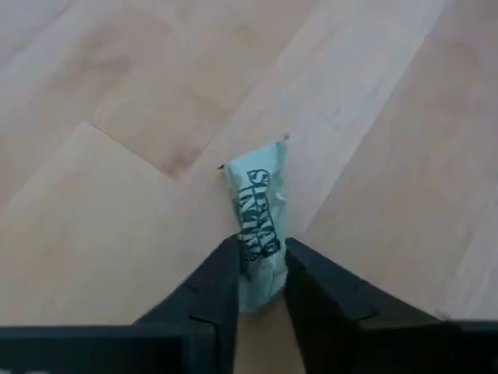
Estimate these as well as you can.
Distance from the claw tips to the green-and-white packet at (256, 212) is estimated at 1.5 cm.
